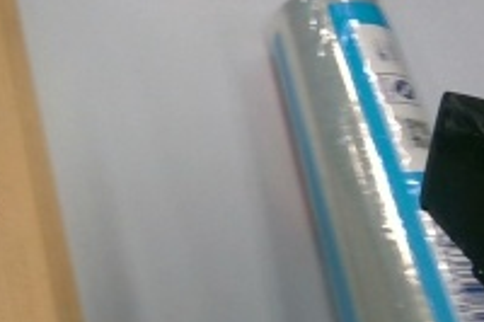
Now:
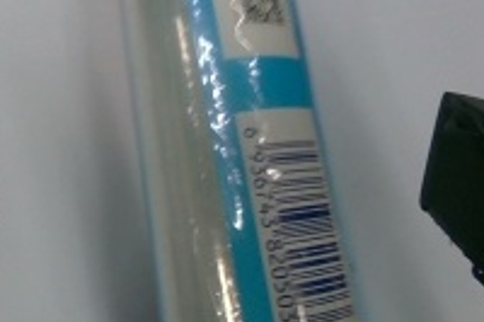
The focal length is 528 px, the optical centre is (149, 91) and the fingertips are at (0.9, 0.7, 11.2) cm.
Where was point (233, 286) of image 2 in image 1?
out of view
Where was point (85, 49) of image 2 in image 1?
[255, 164]
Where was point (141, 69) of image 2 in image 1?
[323, 179]
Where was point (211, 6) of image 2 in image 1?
[385, 136]
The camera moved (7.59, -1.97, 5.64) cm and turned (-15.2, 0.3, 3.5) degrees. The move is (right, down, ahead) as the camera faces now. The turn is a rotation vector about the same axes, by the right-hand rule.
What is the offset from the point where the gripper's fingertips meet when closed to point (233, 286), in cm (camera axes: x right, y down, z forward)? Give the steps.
In image 1: out of view, so can't triangulate
Depth ~ 13.4 cm
Right of the camera = (x - centre x) * depth / focal length = (233 - 149) * 13.4 / 528 = 2.1 cm
Down from the camera = (y - centre y) * depth / focal length = (286 - 91) * 13.4 / 528 = 4.9 cm
From the fingertips = (right, down, depth) - fingertips = (2.1, 4.9, 13.4) - (0.9, 0.7, 11.2) = (1.2, 4.2, 2.2) cm
Between the fingers? no
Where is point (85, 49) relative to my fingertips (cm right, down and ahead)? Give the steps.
In image 1: (255, 164)
Lens distortion: small
Without the rotation = (255, 164) rotated by (15.2, -0.3, -3.5) degrees = (252, 17)
Disparity in x = 252 - 85 = 167 px
Pixels from centre = 252 - 149 = 103 px
Depth = (focal length * move right - pixels from centre * move ahead) / disparity = (528 * 7.59 - 103 * 5.64) / 167 = (4007.52 - 580.92) / 167 = 3426.6 / 167 = 20.5 cm
Right of the camera = (x - centre x) * depth / focal length = (85 - 149) * 20.5 / 528 = -2.5 cm
Down from the camera = (y - centre y) * depth / focal length = (49 - 91) * 20.5 / 528 = -1.6 cm
From the fingertips = (right, down, depth) - fingertips = (-2.5, -1.6, 20.5) - (0.9, 0.7, 11.2) = (-3.4, -2.3, 9.3) cm
Between the fingers? no
